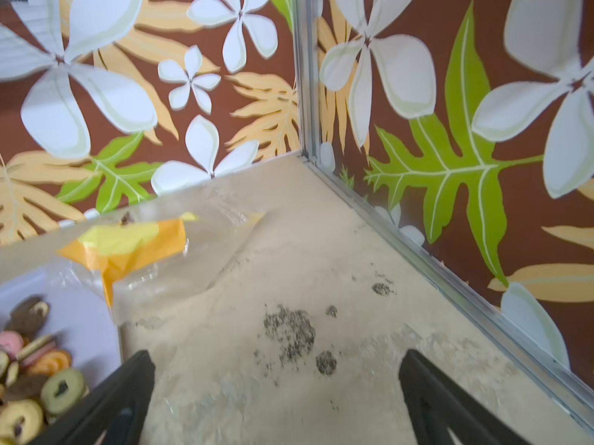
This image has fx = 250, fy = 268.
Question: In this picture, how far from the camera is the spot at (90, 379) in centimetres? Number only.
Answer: 22.1

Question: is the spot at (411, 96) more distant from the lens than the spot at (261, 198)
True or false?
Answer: False

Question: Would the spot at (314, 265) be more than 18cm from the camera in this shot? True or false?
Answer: True

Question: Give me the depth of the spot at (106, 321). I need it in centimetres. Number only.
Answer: 26.3

